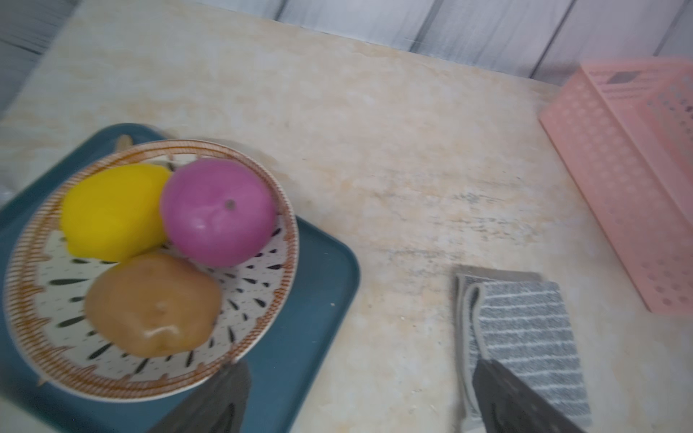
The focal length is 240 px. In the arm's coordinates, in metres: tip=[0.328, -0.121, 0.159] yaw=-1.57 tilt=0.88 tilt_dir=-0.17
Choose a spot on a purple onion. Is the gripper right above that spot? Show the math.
Purple onion: at (217, 210)
Going straight down, the gripper lands at: (320, 344)
Offset right in the image ≈ -0.085 m
Offset up in the image ≈ 0.087 m
Image right, in the arm's axes = (cos(yaw), sin(yaw)) = (cos(-1.57), sin(-1.57)) = (0.001, -1.000)
Image up, in the arm's axes = (-sin(yaw), cos(yaw)) = (1.000, 0.001)
Move = offset right · image right + offset up · image up = -0.085 · (0.001, -1.000) + 0.087 · (1.000, 0.001) = (0.087, 0.085) m
New position = tip + move = (0.328, -0.121) + (0.087, 0.085) = (0.415, -0.036) m
Length of the move = √(0.087² + 0.085²) = 0.122 m
Lined up (within 0.02 m)? 0.122 ≥ 0.02, so no
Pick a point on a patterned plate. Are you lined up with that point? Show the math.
Patterned plate: at (244, 285)
Going straight down, the gripper lands at: (320, 344)
Offset right in the image ≈ -0.072 m
Offset up in the image ≈ 0.048 m
Image right, in the arm's axes = (cos(yaw), sin(yaw)) = (cos(-1.57), sin(-1.57)) = (0.001, -1.000)
Image up, in the arm's axes = (-sin(yaw), cos(yaw)) = (1.000, 0.001)
Move = offset right · image right + offset up · image up = -0.072 · (0.001, -1.000) + 0.048 · (1.000, 0.001) = (0.048, 0.072) m
New position = tip + move = (0.328, -0.121) + (0.048, 0.072) = (0.376, -0.049) m
Length of the move = √(0.048² + 0.072²) = 0.087 m
Lined up (within 0.02 m)? 0.087 ≥ 0.02, so no
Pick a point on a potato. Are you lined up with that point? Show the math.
Potato: at (149, 303)
Going straight down, the gripper lands at: (320, 344)
Offset right in the image ≈ -0.122 m
Offset up in the image ≈ 0.028 m
Image right, in the arm's axes = (cos(yaw), sin(yaw)) = (cos(-1.57), sin(-1.57)) = (0.001, -1.000)
Image up, in the arm's axes = (-sin(yaw), cos(yaw)) = (1.000, 0.001)
Move = offset right · image right + offset up · image up = -0.122 · (0.001, -1.000) + 0.028 · (1.000, 0.001) = (0.028, 0.122) m
New position = tip + move = (0.328, -0.121) + (0.028, 0.122) = (0.356, 0.001) m
Length of the move = √(0.028² + 0.122²) = 0.125 m
Lined up (within 0.02 m)? 0.125 ≥ 0.02, so no
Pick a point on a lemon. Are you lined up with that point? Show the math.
Lemon: at (112, 213)
Going straight down, the gripper lands at: (320, 344)
Offset right in the image ≈ -0.165 m
Offset up in the image ≈ 0.088 m
Image right, in the arm's axes = (cos(yaw), sin(yaw)) = (cos(-1.57), sin(-1.57)) = (0.001, -1.000)
Image up, in the arm's axes = (-sin(yaw), cos(yaw)) = (1.000, 0.001)
Move = offset right · image right + offset up · image up = -0.165 · (0.001, -1.000) + 0.088 · (1.000, 0.001) = (0.088, 0.165) m
New position = tip + move = (0.328, -0.121) + (0.088, 0.165) = (0.416, 0.044) m
Length of the move = √(0.088² + 0.165²) = 0.187 m
Lined up (within 0.02 m)? 0.187 ≥ 0.02, so no
